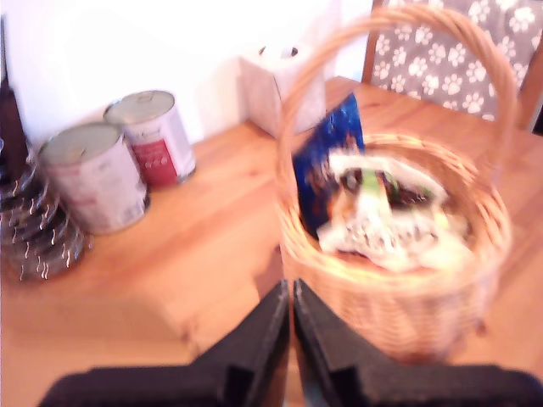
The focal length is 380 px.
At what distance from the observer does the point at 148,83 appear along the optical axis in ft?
1.908

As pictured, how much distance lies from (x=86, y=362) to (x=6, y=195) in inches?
8.29

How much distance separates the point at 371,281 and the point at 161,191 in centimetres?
40.1

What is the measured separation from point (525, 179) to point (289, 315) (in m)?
0.496

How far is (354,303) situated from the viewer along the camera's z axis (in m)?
0.281

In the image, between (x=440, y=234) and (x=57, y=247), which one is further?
(x=57, y=247)

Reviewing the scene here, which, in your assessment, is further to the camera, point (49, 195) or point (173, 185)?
point (173, 185)

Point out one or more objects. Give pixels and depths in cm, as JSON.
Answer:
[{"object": "basket", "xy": [398, 297], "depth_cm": 26.1}, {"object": "blue bag", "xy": [324, 153], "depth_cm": 34.5}, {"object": "white printed bag", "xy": [372, 230], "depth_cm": 30.3}]

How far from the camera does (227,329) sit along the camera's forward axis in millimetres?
384

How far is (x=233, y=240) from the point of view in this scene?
480 millimetres

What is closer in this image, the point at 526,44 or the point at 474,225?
the point at 474,225

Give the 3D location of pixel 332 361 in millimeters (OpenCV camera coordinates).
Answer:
(11, 32, 80)

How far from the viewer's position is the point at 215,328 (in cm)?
38.6

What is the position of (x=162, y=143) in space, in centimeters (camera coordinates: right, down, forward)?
(-15.9, -8.9, 53.1)

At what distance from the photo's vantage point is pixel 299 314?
10.6cm

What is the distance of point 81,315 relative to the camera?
1.382 feet

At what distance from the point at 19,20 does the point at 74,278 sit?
31.1cm

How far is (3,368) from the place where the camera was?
0.375 metres
